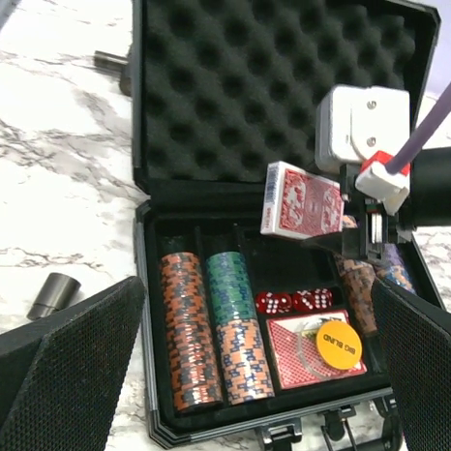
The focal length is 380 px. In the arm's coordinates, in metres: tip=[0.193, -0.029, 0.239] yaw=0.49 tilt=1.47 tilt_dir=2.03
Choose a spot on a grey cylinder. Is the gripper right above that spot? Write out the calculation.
Grey cylinder: pixel (59, 289)
Going straight down, the gripper lands at: (186, 385)
Offset right in the picture ~ -0.114 m
Offset up in the picture ~ 0.072 m
Picture right, in the arm's axes = (cos(yaw), sin(yaw)) = (cos(0.49), sin(0.49)) = (0.882, 0.471)
Picture up, in the arm's axes = (-sin(yaw), cos(yaw)) = (-0.471, 0.882)
Move = offset right * picture right + offset up * picture up = -0.114 * (0.882, 0.471) + 0.072 * (-0.471, 0.882) = (-0.134, 0.010) m
New position = tip + move = (0.193, -0.029) + (-0.134, 0.010) = (0.059, -0.019) m
Length of the move = sqrt((-0.134)**2 + 0.010**2) = 0.134 m
Lined up (within 0.02 m)? 0.134 >= 0.02, so no
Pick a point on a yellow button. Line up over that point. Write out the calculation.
Yellow button: pixel (339, 344)
Going straight down, the gripper lands at: (186, 385)
Offset right in the picture ~ 0.139 m
Offset up in the picture ~ 0.048 m
Picture right, in the arm's axes = (cos(yaw), sin(yaw)) = (cos(0.49), sin(0.49)) = (0.882, 0.471)
Picture up, in the arm's axes = (-sin(yaw), cos(yaw)) = (-0.471, 0.882)
Move = offset right * picture right + offset up * picture up = 0.139 * (0.882, 0.471) + 0.048 * (-0.471, 0.882) = (0.100, 0.108) m
New position = tip + move = (0.193, -0.029) + (0.100, 0.108) = (0.293, 0.079) m
Length of the move = sqrt(0.100**2 + 0.108**2) = 0.147 m
Lined up before moving (within 0.02 m)? 0.147 >= 0.02, so no
